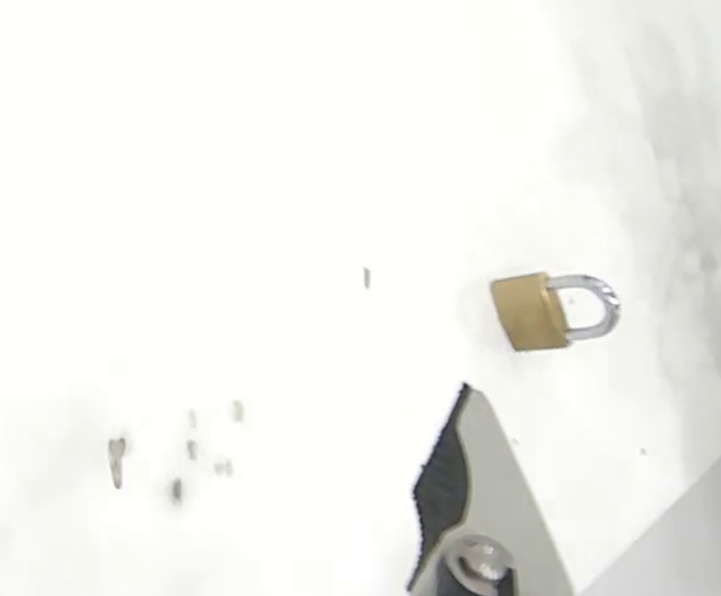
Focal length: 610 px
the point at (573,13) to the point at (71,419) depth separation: 0.262 metres
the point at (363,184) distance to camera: 0.345 metres
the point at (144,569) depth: 0.236 metres
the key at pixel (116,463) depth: 0.235 metres
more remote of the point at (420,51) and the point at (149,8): the point at (420,51)
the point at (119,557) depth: 0.230 metres
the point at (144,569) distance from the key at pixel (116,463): 0.048 metres
